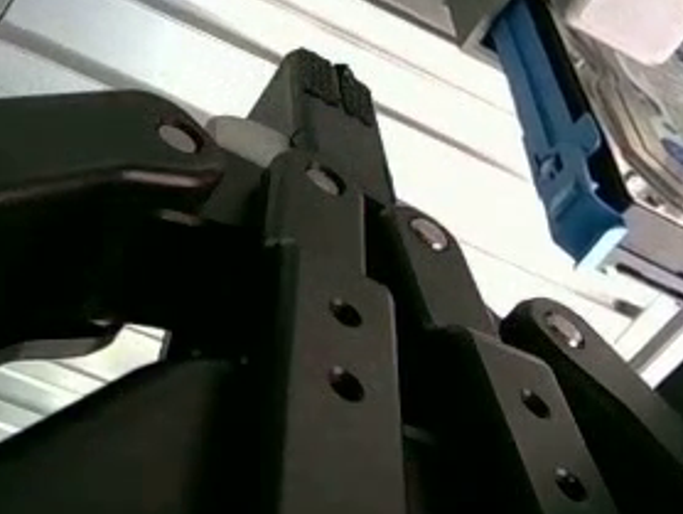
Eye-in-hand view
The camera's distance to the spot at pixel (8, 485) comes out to 2.7 in.
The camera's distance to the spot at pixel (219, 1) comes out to 14.2 in.
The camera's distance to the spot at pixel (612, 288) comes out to 17.8 in.
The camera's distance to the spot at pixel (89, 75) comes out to 14.9 in.
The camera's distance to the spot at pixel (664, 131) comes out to 10.7 in.
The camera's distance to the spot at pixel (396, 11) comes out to 14.4 in.
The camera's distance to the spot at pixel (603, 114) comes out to 10.1 in.
